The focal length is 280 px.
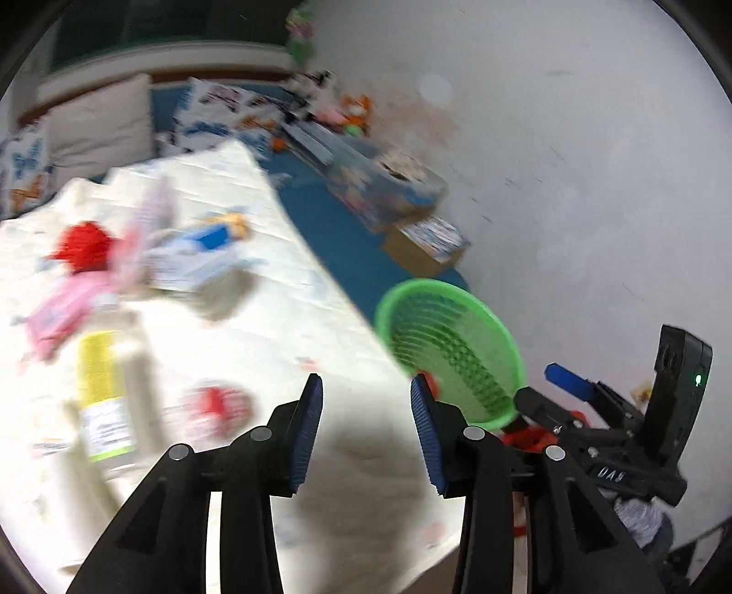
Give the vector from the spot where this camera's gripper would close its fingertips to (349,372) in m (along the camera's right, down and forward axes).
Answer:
(-0.015, 0.025, 0.138)

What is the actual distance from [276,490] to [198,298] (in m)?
0.205

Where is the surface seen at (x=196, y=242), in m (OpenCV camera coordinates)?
(-0.135, -0.055, 0.192)

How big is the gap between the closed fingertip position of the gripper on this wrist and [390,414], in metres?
0.141

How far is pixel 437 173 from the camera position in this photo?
101.4 cm

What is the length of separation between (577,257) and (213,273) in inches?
37.78

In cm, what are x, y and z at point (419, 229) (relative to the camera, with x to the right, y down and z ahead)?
(19.8, -29.7, 98.6)

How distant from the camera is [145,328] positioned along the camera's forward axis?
213 millimetres

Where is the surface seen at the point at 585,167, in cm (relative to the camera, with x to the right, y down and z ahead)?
(68.2, -44.3, 58.5)

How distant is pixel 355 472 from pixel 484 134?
1.073 m

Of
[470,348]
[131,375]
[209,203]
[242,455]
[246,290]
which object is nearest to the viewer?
[242,455]

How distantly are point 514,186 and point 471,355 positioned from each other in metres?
0.664

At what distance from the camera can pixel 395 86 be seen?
99.4cm

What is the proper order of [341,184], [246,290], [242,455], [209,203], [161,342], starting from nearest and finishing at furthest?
[242,455] < [161,342] < [246,290] < [209,203] < [341,184]

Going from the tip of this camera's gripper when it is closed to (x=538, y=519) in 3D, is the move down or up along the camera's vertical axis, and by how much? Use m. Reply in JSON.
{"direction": "down", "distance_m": 0.020}

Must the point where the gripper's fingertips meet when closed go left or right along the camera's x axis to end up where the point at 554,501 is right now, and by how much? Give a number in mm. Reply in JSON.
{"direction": "right", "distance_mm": 46}

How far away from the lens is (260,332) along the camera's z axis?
0.858 ft

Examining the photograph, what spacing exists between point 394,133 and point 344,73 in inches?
23.41

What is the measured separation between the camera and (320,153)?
45.53 inches

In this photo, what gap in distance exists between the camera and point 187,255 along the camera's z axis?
0.610 feet

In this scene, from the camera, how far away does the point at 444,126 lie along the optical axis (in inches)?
35.83

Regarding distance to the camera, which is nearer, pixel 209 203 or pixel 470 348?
pixel 209 203

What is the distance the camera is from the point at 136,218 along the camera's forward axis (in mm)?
198

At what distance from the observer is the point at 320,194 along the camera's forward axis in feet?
3.543

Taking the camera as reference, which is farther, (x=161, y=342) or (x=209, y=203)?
(x=209, y=203)

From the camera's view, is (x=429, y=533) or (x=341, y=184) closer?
(x=429, y=533)

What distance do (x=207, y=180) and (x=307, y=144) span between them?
1020 millimetres
